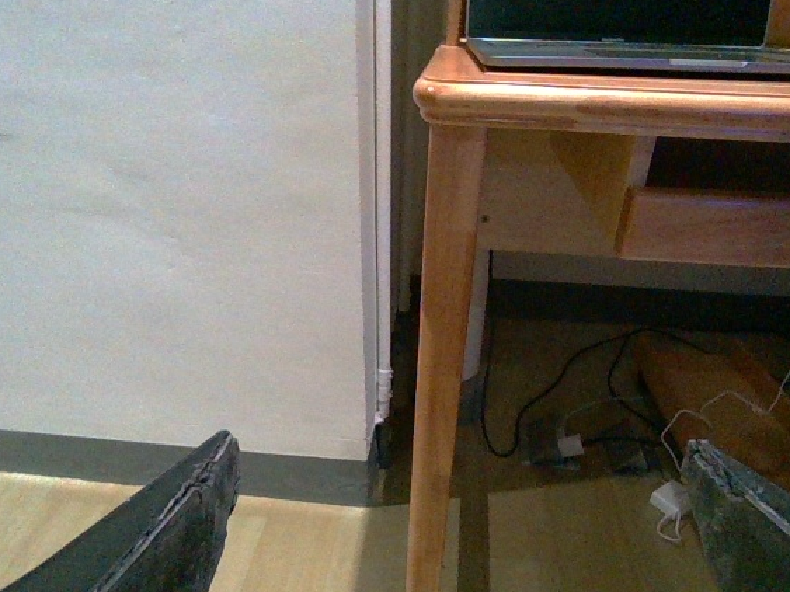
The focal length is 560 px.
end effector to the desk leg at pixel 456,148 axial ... 309 millimetres
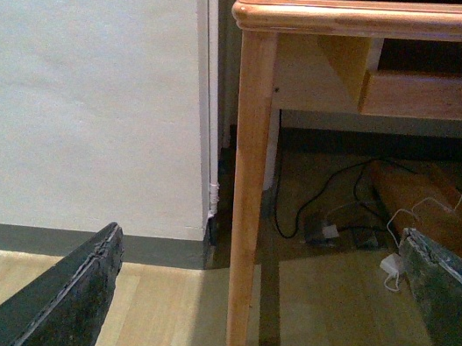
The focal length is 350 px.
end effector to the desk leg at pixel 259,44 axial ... 309 millimetres
